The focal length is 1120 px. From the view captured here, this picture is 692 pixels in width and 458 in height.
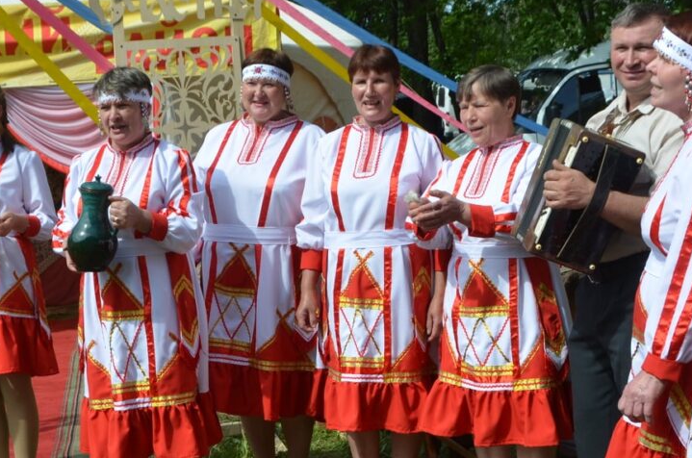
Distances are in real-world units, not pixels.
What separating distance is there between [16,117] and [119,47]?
4492 mm

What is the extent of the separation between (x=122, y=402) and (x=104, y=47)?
4.73 m

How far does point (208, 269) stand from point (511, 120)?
4.46ft

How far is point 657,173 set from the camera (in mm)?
3355

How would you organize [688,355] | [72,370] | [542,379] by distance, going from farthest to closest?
1. [72,370]
2. [542,379]
3. [688,355]

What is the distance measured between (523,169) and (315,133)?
951 millimetres

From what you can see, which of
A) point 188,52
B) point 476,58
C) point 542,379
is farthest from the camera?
point 476,58

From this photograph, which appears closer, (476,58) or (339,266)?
(339,266)

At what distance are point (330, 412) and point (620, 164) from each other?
158 cm

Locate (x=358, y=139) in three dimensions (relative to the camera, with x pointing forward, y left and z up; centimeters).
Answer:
(416, -4, 33)

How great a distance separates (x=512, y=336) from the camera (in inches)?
152

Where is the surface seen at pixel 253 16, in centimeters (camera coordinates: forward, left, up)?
(590, 49, 112)

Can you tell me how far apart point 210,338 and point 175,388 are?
1.34 feet

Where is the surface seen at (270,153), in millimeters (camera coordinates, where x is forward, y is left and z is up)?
(4361, 294, 295)

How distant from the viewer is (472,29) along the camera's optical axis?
719 inches

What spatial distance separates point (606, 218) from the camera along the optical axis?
3159 millimetres

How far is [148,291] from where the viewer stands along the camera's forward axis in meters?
4.09

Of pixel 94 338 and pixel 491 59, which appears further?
pixel 491 59

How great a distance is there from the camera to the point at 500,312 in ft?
12.7

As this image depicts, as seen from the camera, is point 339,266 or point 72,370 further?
point 72,370

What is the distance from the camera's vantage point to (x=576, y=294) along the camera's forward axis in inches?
146

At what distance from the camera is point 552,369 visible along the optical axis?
3.88m

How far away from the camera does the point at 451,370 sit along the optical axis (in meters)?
3.98
